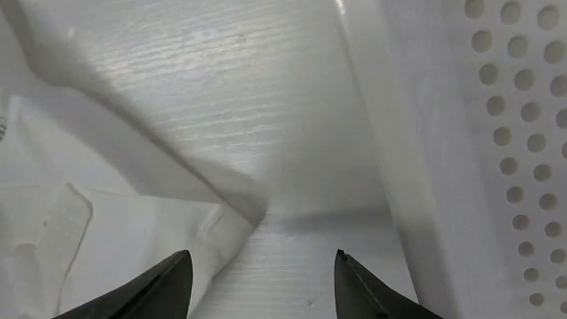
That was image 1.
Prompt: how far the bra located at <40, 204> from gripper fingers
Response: 11.7 cm

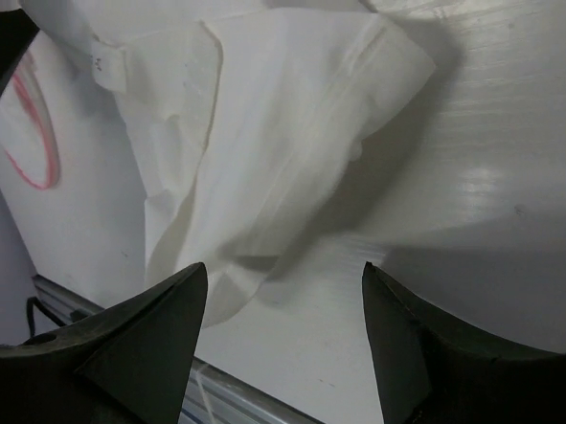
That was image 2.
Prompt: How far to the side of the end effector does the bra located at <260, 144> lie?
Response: Left by 0.7 cm

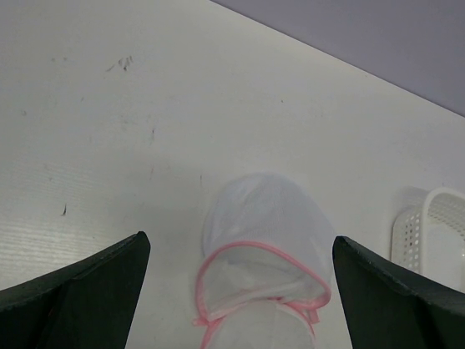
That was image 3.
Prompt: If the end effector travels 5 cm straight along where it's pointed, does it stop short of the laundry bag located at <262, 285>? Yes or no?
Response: Yes

